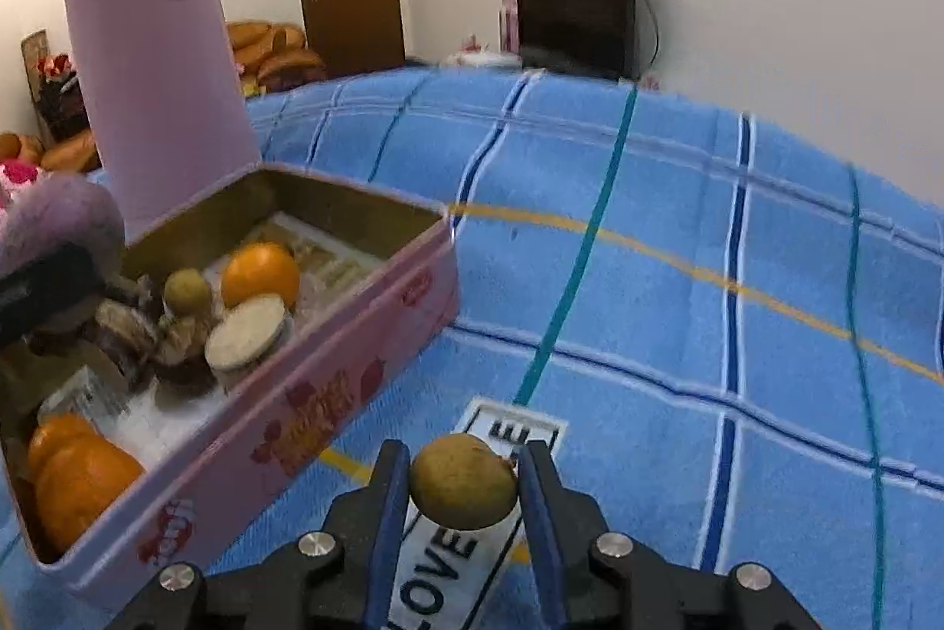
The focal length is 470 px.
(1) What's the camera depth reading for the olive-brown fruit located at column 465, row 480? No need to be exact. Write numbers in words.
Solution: five inches
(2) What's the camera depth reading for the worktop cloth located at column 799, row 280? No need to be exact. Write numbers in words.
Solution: eight inches
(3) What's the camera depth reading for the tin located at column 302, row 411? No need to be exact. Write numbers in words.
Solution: six inches
